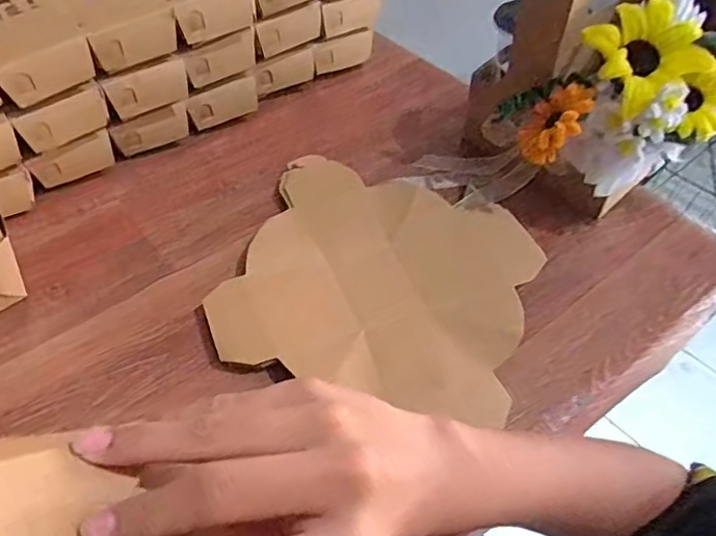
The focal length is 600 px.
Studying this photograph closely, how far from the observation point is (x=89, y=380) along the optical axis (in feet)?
1.589

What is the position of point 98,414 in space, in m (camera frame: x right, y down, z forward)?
(-0.207, 0.117, 0.458)

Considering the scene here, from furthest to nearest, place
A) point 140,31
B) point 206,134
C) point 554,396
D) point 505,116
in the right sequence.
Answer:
point 206,134
point 505,116
point 140,31
point 554,396

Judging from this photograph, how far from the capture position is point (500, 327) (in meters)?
0.531

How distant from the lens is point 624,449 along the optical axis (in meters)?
0.383

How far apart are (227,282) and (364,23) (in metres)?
0.417

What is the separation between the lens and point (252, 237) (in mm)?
577

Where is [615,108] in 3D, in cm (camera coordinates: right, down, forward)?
(21.7, -13.6, 53.2)

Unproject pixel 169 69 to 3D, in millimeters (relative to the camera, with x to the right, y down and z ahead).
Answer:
(-198, -208, 616)

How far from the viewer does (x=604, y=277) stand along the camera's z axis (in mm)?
569

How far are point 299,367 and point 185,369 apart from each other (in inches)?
3.89

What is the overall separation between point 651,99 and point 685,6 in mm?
111

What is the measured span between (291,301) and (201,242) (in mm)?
121

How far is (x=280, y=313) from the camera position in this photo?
0.522 m

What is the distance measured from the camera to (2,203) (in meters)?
0.575

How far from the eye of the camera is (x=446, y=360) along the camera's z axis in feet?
1.683

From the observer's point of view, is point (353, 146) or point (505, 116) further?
point (353, 146)

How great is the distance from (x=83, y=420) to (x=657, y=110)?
52.8cm

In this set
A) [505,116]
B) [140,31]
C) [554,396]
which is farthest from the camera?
[505,116]

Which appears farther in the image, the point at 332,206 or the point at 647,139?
the point at 332,206

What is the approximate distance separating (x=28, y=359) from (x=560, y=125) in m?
0.502

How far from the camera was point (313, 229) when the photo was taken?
59.0 cm
